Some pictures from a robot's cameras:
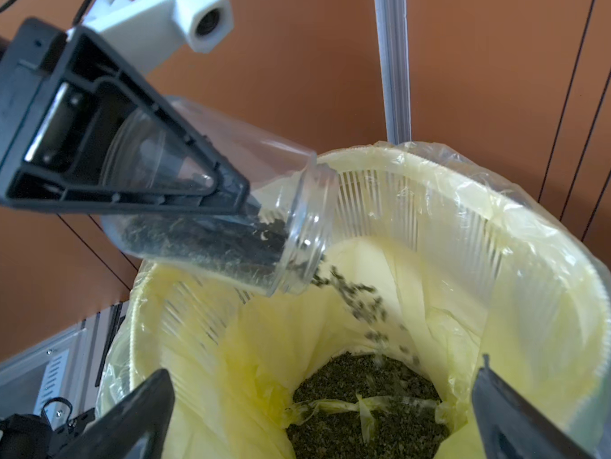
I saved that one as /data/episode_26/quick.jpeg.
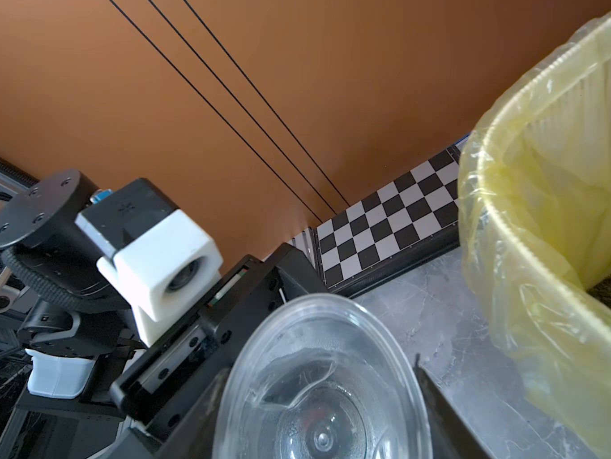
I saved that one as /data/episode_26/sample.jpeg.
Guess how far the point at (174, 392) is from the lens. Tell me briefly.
About 17.2 centimetres.
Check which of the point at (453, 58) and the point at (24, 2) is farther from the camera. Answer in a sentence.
The point at (453, 58) sits farther back.
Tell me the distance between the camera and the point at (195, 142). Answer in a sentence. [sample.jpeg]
The point at (195, 142) sits about 53.0 centimetres away.
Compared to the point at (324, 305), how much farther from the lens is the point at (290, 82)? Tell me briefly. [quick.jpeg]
Something like 21.2 centimetres.
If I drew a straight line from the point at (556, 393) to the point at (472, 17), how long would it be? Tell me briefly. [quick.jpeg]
Approximately 50.8 centimetres.
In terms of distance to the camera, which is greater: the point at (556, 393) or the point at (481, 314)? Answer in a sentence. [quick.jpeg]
That would be the point at (481, 314).
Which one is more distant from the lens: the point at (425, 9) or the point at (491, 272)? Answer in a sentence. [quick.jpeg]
The point at (425, 9) sits farther back.
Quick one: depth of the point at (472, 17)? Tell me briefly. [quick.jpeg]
44.0 centimetres, roughly.
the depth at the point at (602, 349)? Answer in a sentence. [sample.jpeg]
I'd estimate 10.1 centimetres.
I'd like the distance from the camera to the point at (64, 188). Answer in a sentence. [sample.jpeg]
Its depth is about 18.5 centimetres.
